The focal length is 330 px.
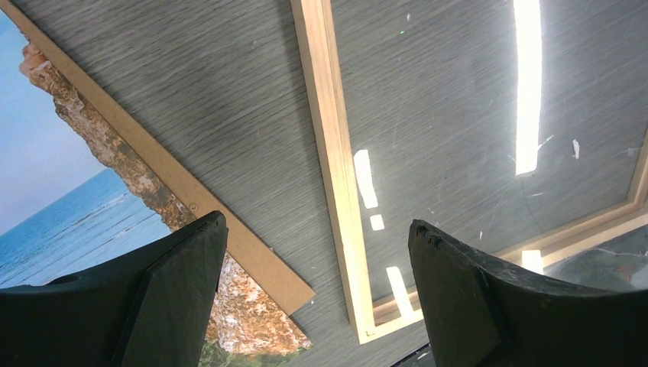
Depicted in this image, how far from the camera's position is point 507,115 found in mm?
250

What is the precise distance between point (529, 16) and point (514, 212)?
0.160 metres

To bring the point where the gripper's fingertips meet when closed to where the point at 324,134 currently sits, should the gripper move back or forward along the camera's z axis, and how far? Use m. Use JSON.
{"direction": "forward", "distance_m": 0.050}

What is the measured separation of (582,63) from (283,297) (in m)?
0.291

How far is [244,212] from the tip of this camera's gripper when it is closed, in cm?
7.9

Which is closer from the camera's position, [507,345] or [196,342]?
[507,345]

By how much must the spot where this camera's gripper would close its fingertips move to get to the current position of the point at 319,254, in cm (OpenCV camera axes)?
(0.0, 3.3, 9.4)

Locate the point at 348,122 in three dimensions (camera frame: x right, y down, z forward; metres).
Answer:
(0.015, -0.039, 0.211)

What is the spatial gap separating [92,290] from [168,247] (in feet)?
0.125

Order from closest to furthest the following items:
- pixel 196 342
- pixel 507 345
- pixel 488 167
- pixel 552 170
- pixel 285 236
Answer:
pixel 507 345 < pixel 196 342 < pixel 285 236 < pixel 488 167 < pixel 552 170

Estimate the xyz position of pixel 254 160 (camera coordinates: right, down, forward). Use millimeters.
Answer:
(-42, -14, 202)

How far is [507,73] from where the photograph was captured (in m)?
0.236

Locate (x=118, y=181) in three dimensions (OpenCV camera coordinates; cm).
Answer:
(-11.2, -0.1, 17.9)

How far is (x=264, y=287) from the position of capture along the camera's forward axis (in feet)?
0.773

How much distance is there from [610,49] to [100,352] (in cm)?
36.0

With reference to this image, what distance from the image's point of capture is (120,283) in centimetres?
7.3

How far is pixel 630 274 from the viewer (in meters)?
0.389

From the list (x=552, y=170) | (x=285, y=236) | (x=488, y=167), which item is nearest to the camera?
(x=285, y=236)

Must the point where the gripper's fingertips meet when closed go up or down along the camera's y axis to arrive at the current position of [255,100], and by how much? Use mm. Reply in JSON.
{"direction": "up", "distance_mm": 66}

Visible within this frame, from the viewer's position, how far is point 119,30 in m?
0.156

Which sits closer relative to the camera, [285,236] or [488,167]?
[285,236]

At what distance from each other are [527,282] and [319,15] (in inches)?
6.33

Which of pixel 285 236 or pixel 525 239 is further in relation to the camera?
pixel 525 239

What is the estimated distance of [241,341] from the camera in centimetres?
24.9

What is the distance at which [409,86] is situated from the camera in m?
0.216

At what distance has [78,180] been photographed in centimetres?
17.3

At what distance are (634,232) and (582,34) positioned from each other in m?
0.250
